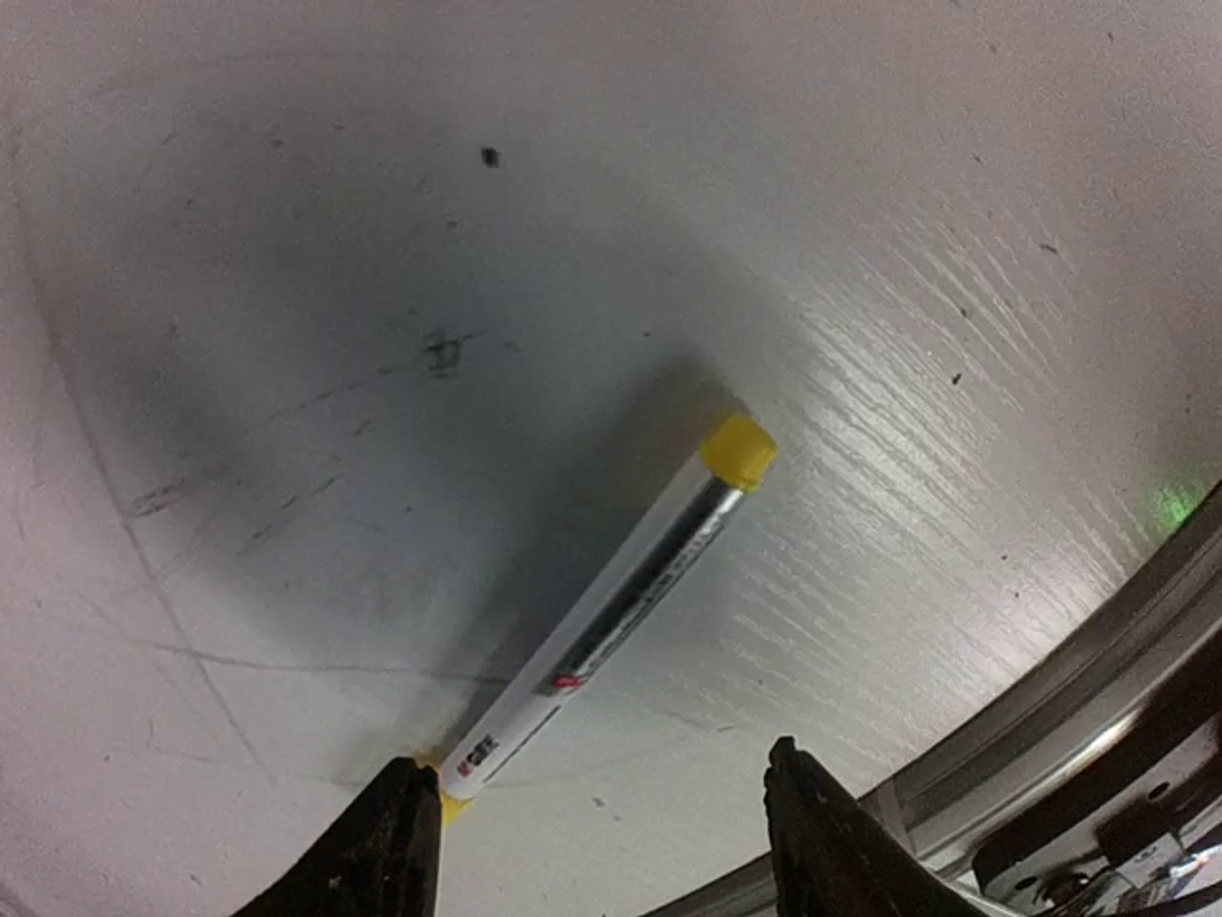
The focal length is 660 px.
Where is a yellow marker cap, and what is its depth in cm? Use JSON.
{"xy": [739, 449], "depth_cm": 9.7}
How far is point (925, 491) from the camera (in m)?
0.104
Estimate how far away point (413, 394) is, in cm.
10.5
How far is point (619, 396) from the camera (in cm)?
10.2
